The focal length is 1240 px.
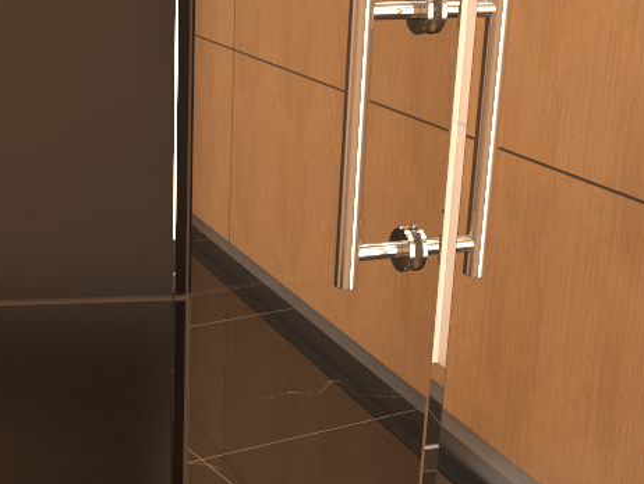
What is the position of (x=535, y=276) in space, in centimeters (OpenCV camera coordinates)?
(55, 9, 329)

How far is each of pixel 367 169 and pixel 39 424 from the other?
0.99 m

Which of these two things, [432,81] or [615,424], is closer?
[432,81]

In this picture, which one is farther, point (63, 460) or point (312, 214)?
point (63, 460)

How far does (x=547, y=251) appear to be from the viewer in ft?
10.6

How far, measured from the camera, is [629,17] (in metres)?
2.89

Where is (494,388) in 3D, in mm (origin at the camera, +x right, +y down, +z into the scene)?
(475, 409, 3509)

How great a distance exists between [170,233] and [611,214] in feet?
4.27

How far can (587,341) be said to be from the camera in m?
3.10

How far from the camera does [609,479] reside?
3.06 meters

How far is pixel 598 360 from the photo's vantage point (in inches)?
121

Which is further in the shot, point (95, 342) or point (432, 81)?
point (95, 342)

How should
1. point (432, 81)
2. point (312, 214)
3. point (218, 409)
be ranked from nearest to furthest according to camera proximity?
1. point (432, 81)
2. point (312, 214)
3. point (218, 409)

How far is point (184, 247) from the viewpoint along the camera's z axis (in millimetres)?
2009

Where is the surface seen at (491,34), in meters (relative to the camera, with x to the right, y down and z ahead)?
(0.17, -0.21, 1.27)

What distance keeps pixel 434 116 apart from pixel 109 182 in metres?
0.91

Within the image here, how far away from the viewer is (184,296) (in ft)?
6.66

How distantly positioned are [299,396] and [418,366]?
0.34m

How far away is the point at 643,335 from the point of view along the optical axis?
2.91 meters

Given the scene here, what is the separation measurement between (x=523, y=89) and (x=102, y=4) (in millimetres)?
1596

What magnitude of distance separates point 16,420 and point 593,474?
1591mm

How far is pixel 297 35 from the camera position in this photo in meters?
1.53

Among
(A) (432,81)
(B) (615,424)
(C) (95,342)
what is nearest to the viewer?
(A) (432,81)
